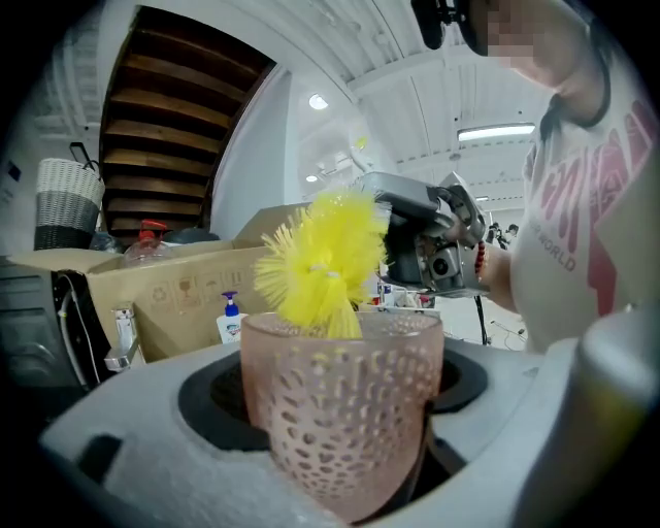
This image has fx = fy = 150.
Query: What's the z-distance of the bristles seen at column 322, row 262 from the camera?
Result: 7.4 cm
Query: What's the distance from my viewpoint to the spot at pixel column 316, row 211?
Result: 8.1 cm
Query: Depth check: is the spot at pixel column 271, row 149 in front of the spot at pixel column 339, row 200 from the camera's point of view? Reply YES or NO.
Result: NO
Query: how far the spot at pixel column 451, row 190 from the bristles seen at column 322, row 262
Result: 15.1 cm
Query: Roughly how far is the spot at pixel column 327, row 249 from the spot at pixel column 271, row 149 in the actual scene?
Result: 115.8 cm
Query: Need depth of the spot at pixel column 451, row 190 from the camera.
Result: 12.5 cm
